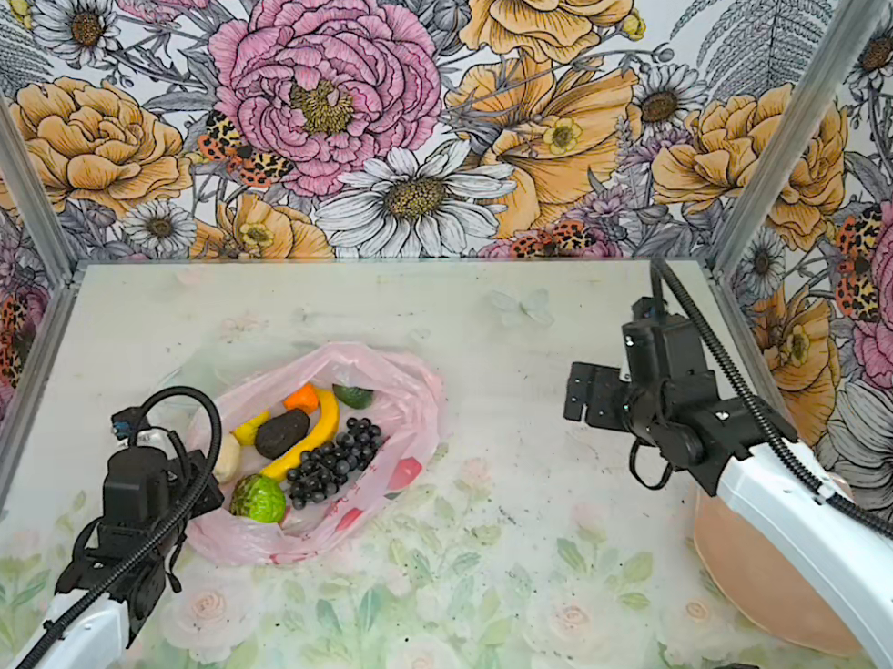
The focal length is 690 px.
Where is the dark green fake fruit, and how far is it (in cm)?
(359, 397), 101.1 cm
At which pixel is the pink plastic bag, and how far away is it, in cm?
(414, 414), 95.7 cm
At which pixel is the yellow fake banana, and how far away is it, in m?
(330, 409), 1.018 m
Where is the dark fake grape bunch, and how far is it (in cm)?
(319, 473), 93.0 cm
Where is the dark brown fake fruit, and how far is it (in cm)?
(279, 432), 96.5 cm
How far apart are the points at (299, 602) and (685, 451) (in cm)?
51.1
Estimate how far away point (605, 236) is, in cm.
125.0
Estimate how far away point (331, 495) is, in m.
0.927
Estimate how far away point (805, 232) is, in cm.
105.8
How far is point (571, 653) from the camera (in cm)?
82.1
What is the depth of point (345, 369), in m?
1.003
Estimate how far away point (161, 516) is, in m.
0.686
